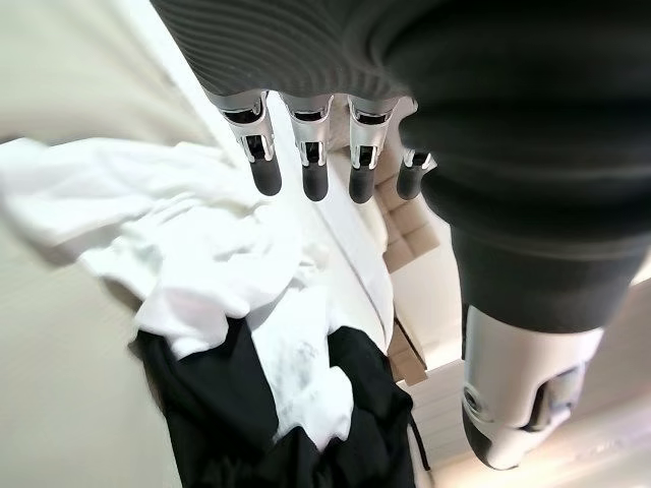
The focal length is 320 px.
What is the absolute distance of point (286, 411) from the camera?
0.25 metres

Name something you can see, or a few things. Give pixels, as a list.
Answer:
- white cloth (193, 253)
- black cloth (253, 427)

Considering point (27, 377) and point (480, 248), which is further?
point (27, 377)

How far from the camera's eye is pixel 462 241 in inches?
2.45

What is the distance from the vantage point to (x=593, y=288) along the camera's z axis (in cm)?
5.3

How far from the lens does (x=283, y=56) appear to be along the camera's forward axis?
70 millimetres

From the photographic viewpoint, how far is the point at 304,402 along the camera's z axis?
0.25 meters

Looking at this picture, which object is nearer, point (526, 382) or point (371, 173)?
point (526, 382)

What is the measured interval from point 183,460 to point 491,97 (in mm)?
243

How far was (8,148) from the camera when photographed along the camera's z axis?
0.595ft

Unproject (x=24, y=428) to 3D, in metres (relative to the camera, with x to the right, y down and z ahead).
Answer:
(-0.143, 0.075, 0.147)

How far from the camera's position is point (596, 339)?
2.45 inches

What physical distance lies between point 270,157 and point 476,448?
0.14 meters

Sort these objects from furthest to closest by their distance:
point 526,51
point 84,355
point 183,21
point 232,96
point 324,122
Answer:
1. point 84,355
2. point 324,122
3. point 232,96
4. point 183,21
5. point 526,51

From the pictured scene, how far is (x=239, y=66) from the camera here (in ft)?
0.25

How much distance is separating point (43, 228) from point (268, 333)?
0.561ft

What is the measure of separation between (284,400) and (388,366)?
19.2 centimetres

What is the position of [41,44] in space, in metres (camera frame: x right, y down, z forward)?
(-0.220, -0.166, 0.234)
